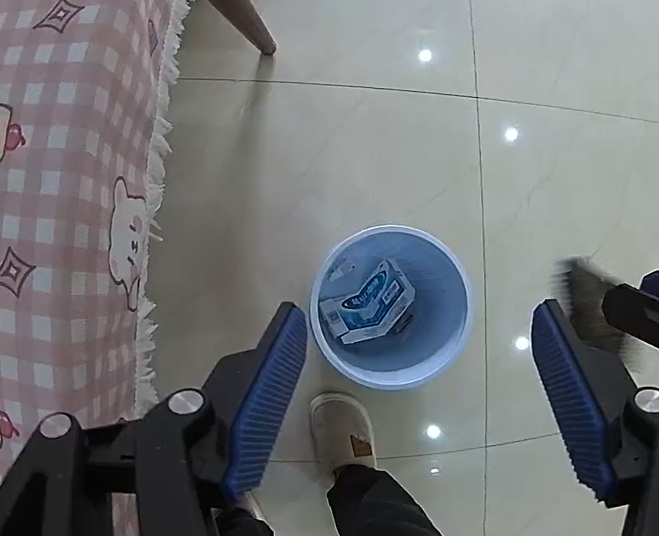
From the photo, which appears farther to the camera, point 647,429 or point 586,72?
point 586,72

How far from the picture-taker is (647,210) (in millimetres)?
1013

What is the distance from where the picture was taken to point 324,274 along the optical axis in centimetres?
69.3

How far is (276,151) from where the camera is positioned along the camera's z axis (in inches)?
37.42

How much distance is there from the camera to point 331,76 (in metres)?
0.97

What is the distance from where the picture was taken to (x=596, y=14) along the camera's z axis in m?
1.04

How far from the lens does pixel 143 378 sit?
327mm

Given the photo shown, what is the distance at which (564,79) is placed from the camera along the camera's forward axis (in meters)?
1.01

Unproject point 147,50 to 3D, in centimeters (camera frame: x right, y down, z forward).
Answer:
(-12.9, -13.9, 27.8)

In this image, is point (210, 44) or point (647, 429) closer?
point (647, 429)

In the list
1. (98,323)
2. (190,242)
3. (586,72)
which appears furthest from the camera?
(586,72)

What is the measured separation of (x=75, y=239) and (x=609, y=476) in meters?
0.24

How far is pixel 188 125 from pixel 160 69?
657 millimetres

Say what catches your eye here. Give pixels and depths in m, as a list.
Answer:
- table leg (237, 3): 0.668 m
- blue trash bin (390, 305): 0.864 m
- pink checked cloth (35, 102): 0.211 m

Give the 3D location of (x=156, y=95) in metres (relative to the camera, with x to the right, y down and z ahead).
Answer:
(-0.133, -0.120, 0.317)

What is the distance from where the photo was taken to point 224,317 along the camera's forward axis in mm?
928

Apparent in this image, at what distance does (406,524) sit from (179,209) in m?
0.71

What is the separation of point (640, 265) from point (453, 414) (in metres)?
0.60
